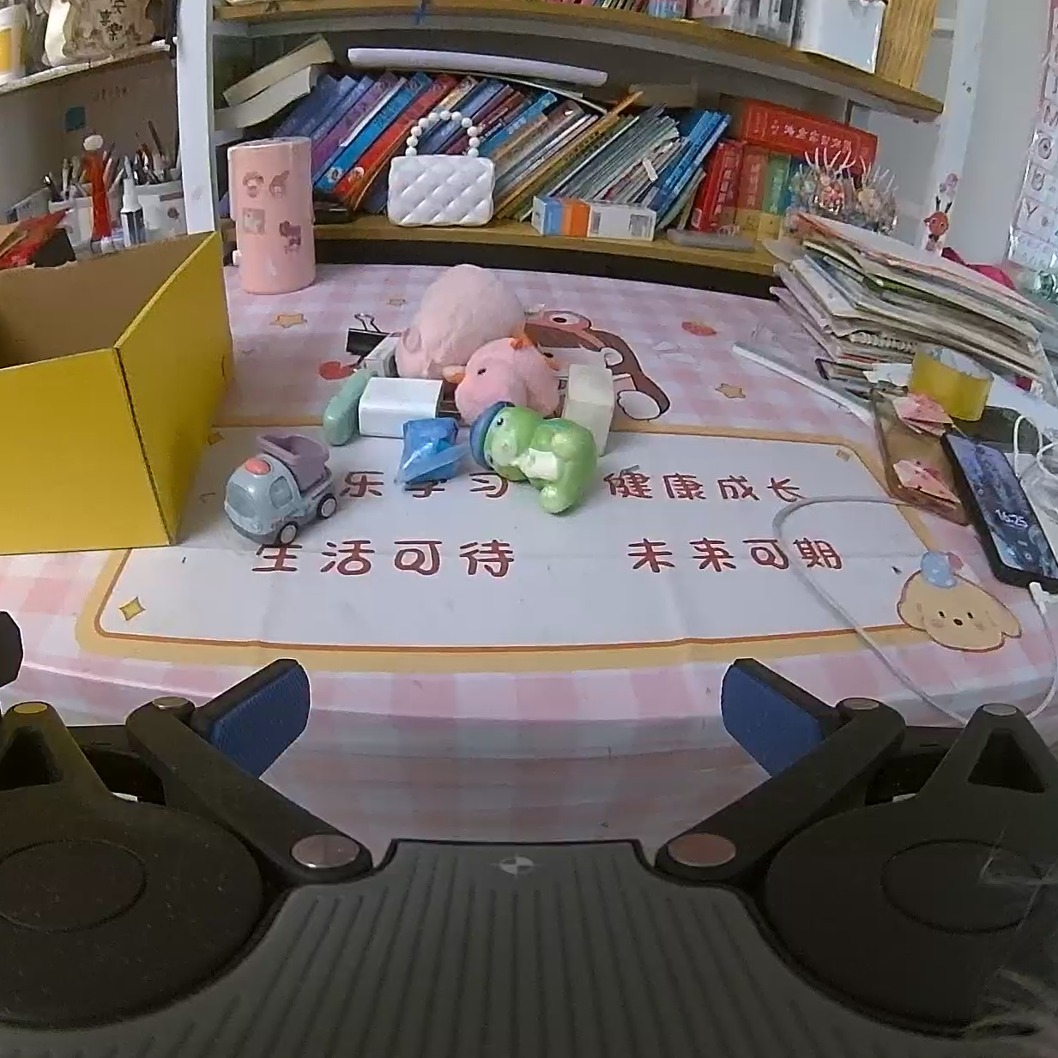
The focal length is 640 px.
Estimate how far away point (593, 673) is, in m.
0.286
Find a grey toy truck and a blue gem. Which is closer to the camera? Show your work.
Grey toy truck: at (281, 498), depth: about 31.9 cm
Blue gem: at (427, 450), depth: about 37.3 cm
Comparison: 31.9 < 37.3
Closer: grey toy truck
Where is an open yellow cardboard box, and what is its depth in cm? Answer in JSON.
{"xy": [20, 450], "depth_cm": 26.7}
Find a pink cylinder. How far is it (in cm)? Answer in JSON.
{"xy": [270, 215], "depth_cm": 57.2}
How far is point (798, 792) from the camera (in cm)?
6.5
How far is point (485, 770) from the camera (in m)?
0.273
